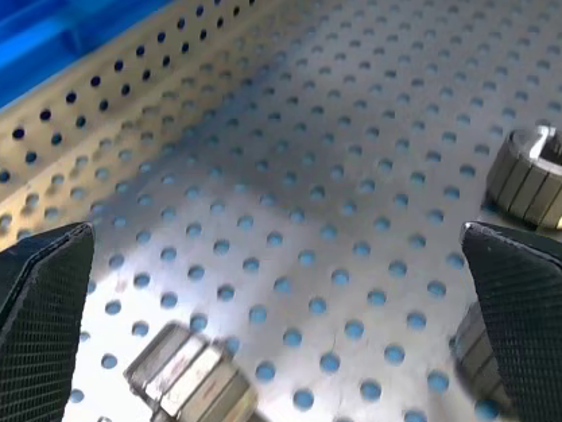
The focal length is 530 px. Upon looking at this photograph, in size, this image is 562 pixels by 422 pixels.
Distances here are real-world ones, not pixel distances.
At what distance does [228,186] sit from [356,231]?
5.7 cm

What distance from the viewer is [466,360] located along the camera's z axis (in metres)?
0.177

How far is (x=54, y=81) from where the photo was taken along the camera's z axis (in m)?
0.218

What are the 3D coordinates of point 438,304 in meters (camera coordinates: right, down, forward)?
(0.053, 0.032, 0.192)

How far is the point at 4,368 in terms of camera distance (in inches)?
2.32

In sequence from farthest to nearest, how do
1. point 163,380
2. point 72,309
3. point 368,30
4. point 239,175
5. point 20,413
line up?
point 368,30 > point 239,175 > point 163,380 > point 72,309 > point 20,413

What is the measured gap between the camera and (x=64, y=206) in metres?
0.220

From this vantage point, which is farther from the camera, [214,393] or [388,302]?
[388,302]

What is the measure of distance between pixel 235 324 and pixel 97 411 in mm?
53

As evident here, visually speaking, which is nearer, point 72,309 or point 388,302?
point 72,309

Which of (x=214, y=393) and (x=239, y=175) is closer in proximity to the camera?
(x=214, y=393)

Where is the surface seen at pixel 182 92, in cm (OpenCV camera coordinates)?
(-5.2, -6.2, 27.3)

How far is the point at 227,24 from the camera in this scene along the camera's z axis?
0.998 ft

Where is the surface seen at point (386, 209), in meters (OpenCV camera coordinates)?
(0.041, -0.001, 0.220)

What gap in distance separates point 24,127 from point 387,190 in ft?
0.512

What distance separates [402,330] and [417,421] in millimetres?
29

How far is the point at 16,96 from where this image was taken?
213 mm

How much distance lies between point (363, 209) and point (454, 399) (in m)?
0.078

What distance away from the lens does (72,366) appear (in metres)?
0.083

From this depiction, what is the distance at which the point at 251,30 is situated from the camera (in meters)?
0.311

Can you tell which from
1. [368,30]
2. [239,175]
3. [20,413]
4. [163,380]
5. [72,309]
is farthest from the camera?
[368,30]

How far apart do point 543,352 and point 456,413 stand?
95 millimetres

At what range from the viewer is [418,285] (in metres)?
0.197
